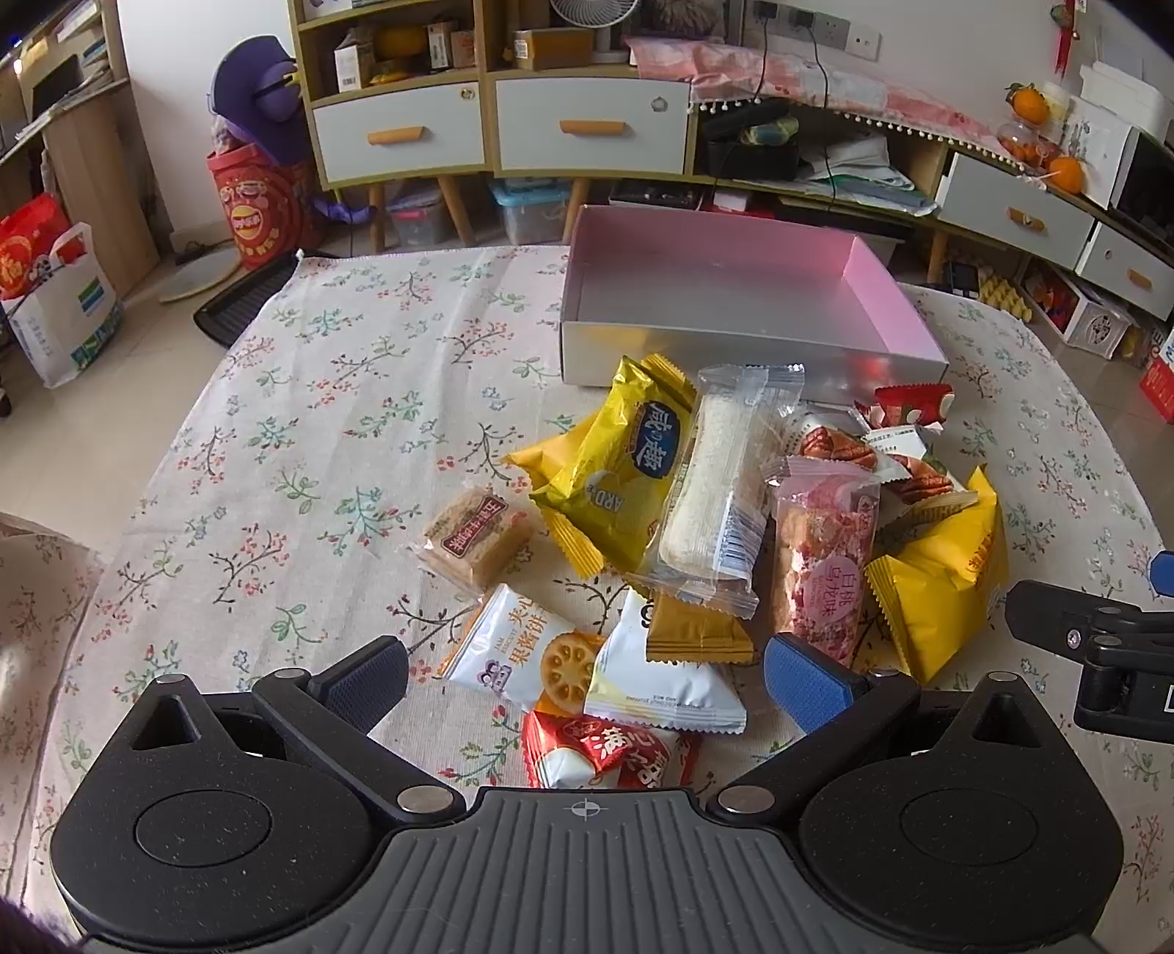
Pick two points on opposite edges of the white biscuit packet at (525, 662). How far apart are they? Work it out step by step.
Real size ≈ 4.1 cm
Edges: (505, 699), (553, 613)
Size in pixels = √((553 - 505)² + (699 - 613)²) = 98 px
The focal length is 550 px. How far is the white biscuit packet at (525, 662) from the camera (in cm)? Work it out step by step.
Depth = focal length × real size / size in pixels = 550 × 4.1 / 98 = 23.0 cm
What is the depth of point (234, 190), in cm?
93.9
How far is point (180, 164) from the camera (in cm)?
105.1
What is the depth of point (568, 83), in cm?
78.0
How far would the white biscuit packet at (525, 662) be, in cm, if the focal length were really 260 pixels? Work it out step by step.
Depth = focal length × real size / size in pixels = 260 × 4.1 / 98 = 10.9 cm
